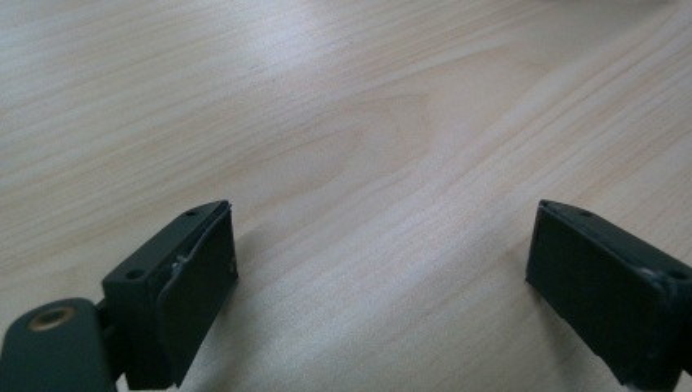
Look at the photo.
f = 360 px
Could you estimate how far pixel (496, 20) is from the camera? It's roughly 155mm from the lens.
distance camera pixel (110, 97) Its depth is about 134mm.
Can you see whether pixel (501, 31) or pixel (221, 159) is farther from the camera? Pixel (501, 31), it's more distant.
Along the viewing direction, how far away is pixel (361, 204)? Roughly 112mm.
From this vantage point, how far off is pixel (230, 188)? Roughly 115mm from the viewpoint.
